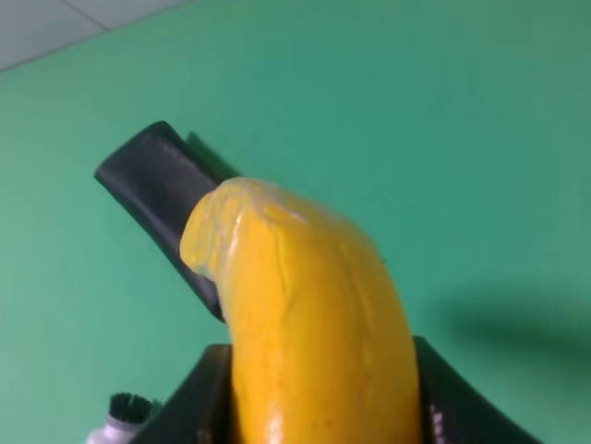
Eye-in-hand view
Is pixel (x=491, y=203) located more distant from the camera compared to pixel (x=464, y=398)? Answer yes or no. -> yes
I want to know how far pixel (x=374, y=145) is from the camera. Answer in a sentence. -> Along the camera's viewing axis, pixel (x=374, y=145) is 346 millimetres out.
Given 800 millimetres, is pixel (x=198, y=288) nearer the camera than that? Answer yes or no. -> yes
I'd like to know the distance between pixel (x=491, y=203) and pixel (x=374, y=145). Tell me briefly. -> Straight-line distance, pixel (x=491, y=203) to pixel (x=374, y=145): 83 millimetres.
